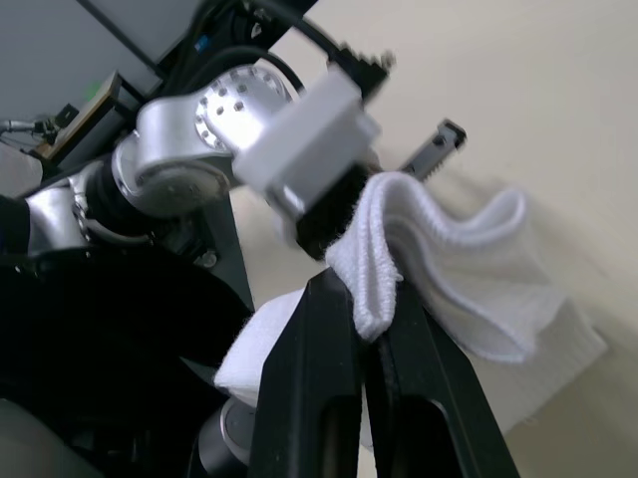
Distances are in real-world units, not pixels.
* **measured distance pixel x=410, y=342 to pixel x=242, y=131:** 6.2in.
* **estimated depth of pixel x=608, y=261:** 6.2in.
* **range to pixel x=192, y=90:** 9.0in.
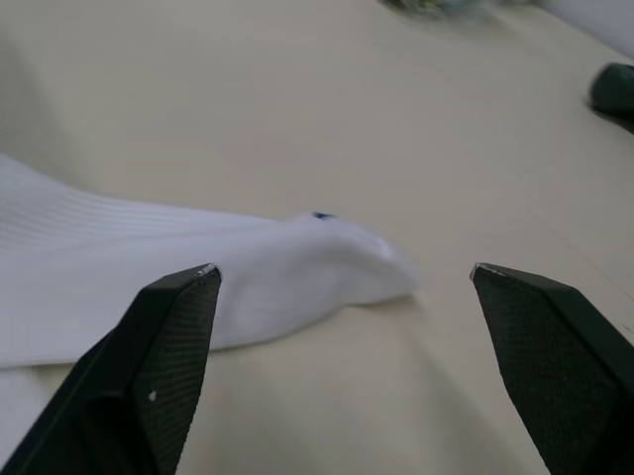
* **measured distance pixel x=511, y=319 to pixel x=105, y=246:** 5.6in.
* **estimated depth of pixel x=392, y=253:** 6.0in.
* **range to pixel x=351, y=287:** 6.1in.
